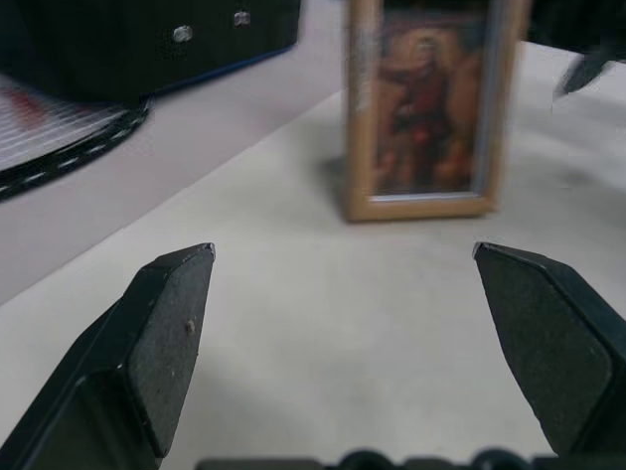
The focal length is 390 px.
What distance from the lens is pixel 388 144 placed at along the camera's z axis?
10.46 inches

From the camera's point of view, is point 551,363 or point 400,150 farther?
point 400,150

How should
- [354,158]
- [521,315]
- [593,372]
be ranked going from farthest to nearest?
[354,158] → [521,315] → [593,372]

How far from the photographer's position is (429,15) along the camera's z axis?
0.799 ft

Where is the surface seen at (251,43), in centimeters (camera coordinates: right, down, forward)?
(-6.7, -21.2, 43.0)

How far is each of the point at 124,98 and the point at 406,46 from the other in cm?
24.9

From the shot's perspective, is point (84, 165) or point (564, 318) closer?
point (564, 318)

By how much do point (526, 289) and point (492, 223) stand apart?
0.740 feet

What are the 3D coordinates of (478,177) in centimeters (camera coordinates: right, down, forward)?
(11.7, -4.1, 27.6)

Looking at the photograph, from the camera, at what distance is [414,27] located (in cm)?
24.5

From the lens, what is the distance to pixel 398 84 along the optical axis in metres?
0.255

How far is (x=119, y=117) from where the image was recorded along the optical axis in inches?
13.70

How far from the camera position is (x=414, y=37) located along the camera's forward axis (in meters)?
0.247

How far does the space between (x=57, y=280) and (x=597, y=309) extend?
25.3cm

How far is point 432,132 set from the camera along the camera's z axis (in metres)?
0.267

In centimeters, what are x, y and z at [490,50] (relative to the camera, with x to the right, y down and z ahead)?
(11.6, -12.1, 25.3)

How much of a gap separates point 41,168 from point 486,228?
0.336 m

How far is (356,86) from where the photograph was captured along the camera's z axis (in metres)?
0.251

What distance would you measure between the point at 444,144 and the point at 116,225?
23.1cm

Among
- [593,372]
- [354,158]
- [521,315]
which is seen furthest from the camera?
[354,158]

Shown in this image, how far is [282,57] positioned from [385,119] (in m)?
0.302

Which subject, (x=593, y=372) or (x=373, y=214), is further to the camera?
(x=373, y=214)

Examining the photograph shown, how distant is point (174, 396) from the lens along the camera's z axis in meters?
0.074
